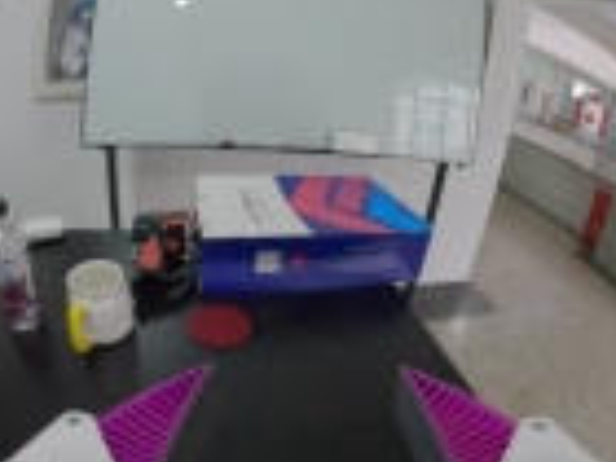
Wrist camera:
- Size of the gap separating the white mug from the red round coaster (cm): 8
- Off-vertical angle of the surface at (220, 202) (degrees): 86
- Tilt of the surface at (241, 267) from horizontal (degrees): 82
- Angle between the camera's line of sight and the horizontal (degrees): 25
